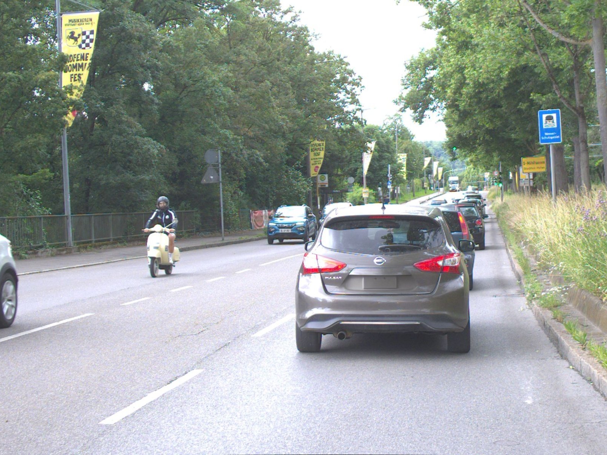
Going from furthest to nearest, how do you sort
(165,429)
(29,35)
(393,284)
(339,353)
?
(29,35)
(339,353)
(393,284)
(165,429)

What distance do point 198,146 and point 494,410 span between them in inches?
2019

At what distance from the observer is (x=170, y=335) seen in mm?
15004

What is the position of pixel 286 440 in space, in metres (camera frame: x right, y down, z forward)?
(-0.11, 1.39, 8.55)

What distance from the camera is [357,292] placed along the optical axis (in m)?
12.5

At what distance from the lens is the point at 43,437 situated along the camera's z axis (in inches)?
337

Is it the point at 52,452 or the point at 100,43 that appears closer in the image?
the point at 52,452

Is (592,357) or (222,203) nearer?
(592,357)

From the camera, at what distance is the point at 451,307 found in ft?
40.5

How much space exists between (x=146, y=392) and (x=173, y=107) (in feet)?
142

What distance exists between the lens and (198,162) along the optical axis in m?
59.8

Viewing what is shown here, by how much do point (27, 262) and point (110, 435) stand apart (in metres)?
8.02

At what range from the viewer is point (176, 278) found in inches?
1025

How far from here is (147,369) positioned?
471 inches

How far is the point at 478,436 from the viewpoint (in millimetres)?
8663

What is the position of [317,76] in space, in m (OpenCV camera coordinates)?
(0.83, -8.95, 77.60)

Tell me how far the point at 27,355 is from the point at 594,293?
6.79 meters

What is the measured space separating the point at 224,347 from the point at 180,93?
132 ft

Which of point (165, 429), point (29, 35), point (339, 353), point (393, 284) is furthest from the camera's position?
point (29, 35)

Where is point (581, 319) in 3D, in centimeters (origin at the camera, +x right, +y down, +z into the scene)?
(319, 105, 1490)

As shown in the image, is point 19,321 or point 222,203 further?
point 222,203

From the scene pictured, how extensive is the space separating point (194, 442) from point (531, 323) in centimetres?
879

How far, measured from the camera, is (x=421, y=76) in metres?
62.8
